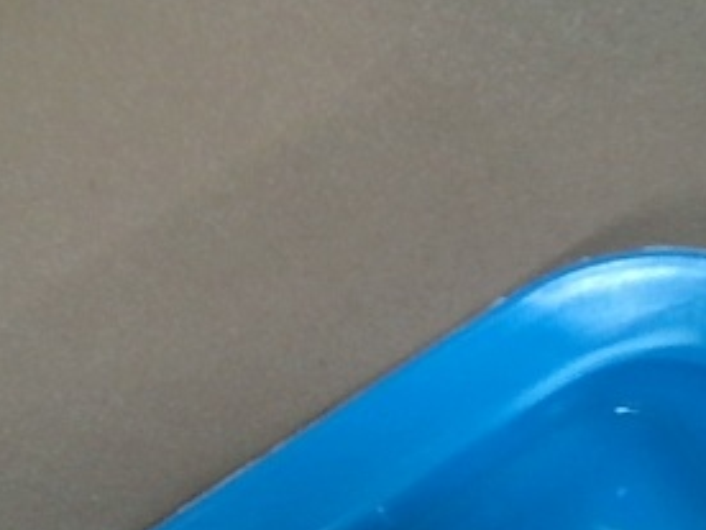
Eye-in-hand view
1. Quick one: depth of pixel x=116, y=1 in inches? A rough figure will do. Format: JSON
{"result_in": 6}
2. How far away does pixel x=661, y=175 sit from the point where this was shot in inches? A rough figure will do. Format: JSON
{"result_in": 6}
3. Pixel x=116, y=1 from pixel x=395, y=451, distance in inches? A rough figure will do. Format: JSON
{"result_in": 3}
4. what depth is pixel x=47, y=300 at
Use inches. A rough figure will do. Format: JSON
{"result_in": 6}
